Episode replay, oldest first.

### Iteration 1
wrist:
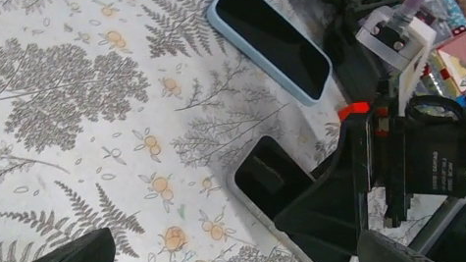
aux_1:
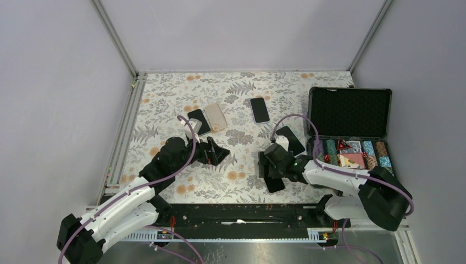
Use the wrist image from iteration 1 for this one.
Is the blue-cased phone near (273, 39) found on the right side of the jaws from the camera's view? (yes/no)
Yes.

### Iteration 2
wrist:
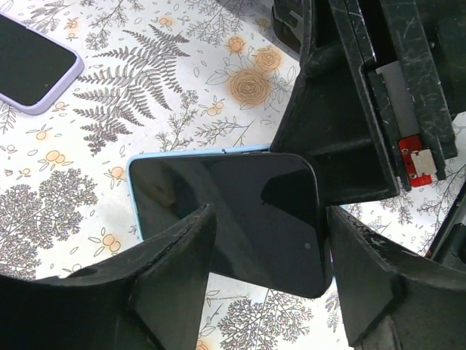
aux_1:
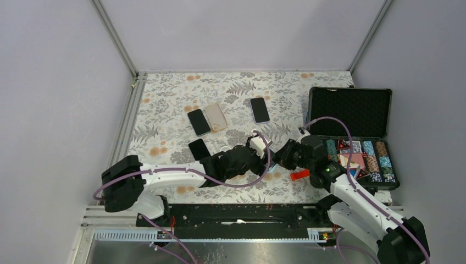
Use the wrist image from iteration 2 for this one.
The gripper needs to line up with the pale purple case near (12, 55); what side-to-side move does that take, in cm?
24.8 centimeters left.
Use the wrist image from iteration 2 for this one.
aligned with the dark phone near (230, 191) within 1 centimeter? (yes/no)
No.
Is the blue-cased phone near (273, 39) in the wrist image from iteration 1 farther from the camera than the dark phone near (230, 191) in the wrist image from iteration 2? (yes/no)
Yes.
